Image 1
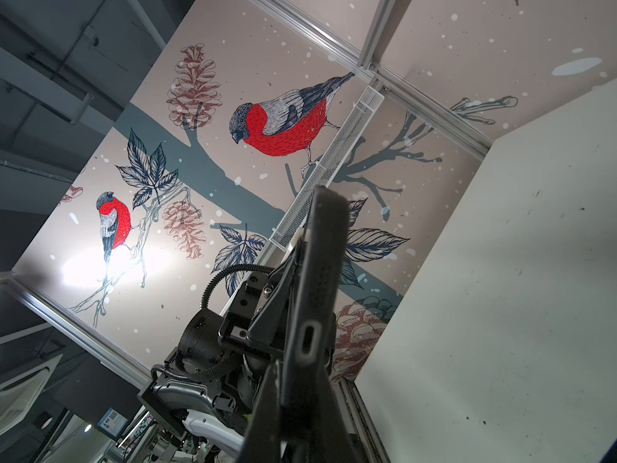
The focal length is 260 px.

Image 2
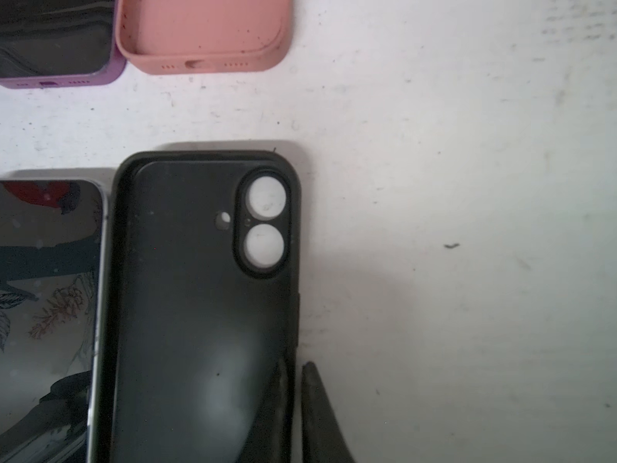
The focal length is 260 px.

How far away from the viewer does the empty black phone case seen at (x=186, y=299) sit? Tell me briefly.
Approximately 10.3 centimetres.
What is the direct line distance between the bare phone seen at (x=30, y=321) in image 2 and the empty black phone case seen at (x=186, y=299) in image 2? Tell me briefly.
I get 6.5 centimetres.
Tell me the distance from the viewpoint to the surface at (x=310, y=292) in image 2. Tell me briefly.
It's about 10.1 centimetres away.
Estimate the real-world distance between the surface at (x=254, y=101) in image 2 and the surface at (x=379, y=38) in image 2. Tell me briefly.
About 5.7 centimetres.
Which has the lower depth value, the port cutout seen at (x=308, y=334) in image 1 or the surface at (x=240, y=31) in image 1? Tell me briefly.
The closer one is the port cutout seen at (x=308, y=334) in image 1.
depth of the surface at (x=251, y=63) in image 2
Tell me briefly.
About 10.6 centimetres from the camera.
